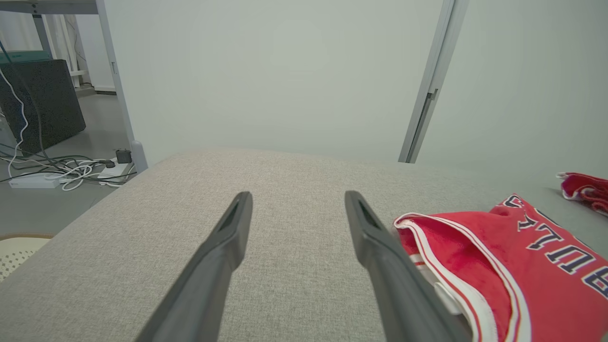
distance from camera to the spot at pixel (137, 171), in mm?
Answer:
940mm from the camera.
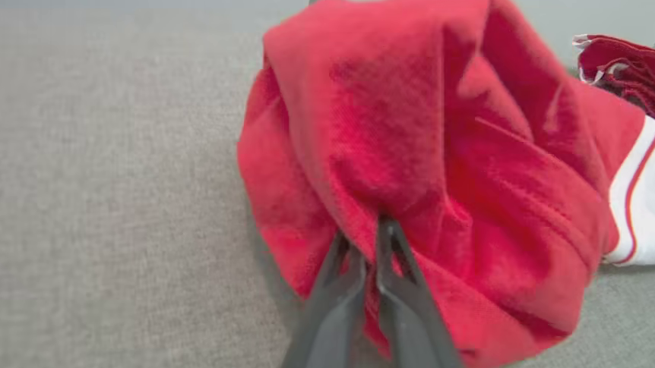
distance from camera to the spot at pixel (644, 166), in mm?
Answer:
195mm from the camera.
